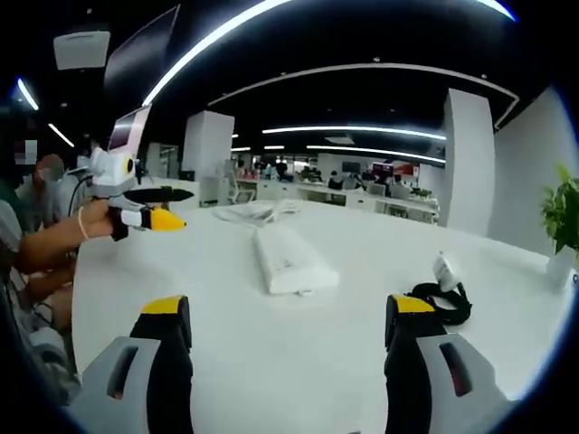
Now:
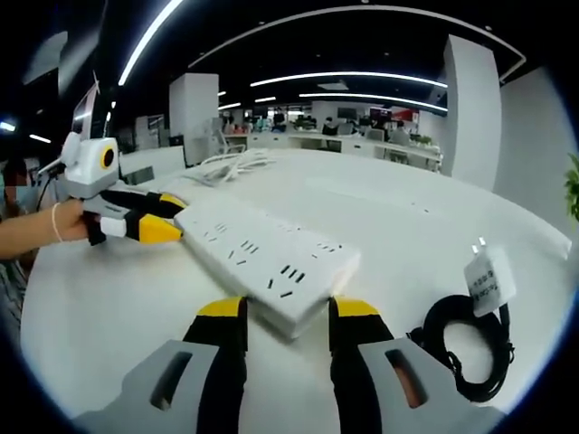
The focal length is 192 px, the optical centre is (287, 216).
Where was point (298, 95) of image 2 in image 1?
[306, 146]
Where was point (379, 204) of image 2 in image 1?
[382, 245]
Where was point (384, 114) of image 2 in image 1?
[386, 169]
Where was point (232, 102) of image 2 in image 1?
[243, 146]
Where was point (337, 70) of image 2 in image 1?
[345, 125]
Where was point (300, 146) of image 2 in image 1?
[307, 198]
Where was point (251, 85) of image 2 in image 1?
[263, 131]
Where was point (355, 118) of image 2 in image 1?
[359, 173]
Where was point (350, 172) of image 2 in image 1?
[359, 223]
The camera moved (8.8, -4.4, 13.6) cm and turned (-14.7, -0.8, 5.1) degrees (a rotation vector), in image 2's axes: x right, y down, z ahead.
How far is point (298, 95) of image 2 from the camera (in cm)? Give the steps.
Match in image 1: (306, 146)
Lens distortion: too large to triangulate
Depth by eye ≈ 457.5 cm
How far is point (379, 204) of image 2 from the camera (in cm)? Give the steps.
Match in image 1: (382, 245)
Lens distortion: too large to triangulate
Depth by eye ≈ 30.7 cm
